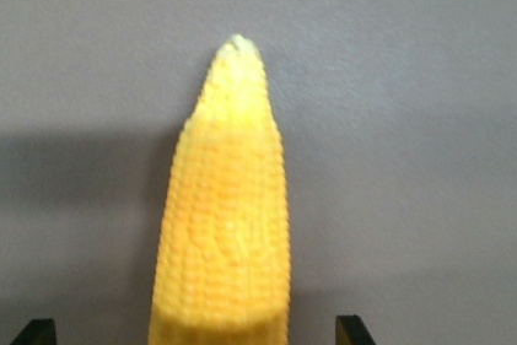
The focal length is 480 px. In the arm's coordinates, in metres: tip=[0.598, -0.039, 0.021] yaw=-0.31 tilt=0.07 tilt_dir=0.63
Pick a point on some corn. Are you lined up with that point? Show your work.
Corn: pixel (219, 323)
Where the gripper would land: (197, 323)
Error right in the image ≈ 0.007 m
Error up in the image ≈ 0.008 m
Image right, in the arm's axes = (cos(yaw), sin(yaw)) = (cos(-0.31), sin(-0.31)) = (0.952, -0.305)
Image up, in the arm's axes = (-sin(yaw), cos(yaw)) = (0.305, 0.952)
Move = error right × image right + error up × image up = 0.007 × (0.952, -0.305) + 0.008 × (0.305, 0.952) = (0.009, 0.005) m
Target = tip + move = (0.598, -0.039) + (0.009, 0.005) = (0.607, -0.034) m
Length of the move = √(0.009² + 0.005²) = 0.010 m
Lined up (within 0.02 m)? 0.010 < 0.02, so yes
